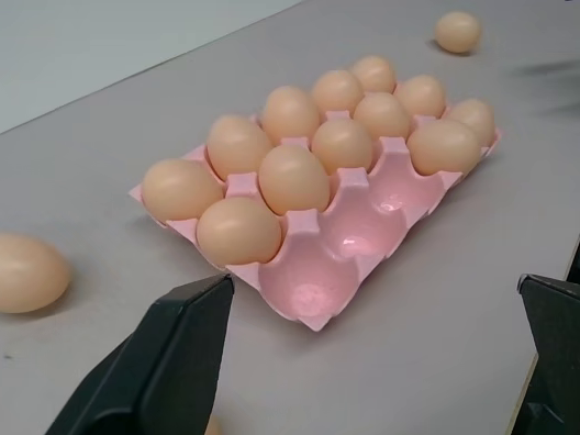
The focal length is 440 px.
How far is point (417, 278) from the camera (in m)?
0.249
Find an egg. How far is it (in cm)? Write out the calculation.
Position in the image: (26, 274)
Edge pixels: (27, 236), (27, 311)
Size in pixels = 311 - 236 = 75 px
Actual size ≈ 3.5 cm
Depth = focal length * actual size / size in pixels = 440 * 3.5 / 75 = 20.5 cm
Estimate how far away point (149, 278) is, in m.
0.234
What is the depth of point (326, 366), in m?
0.208
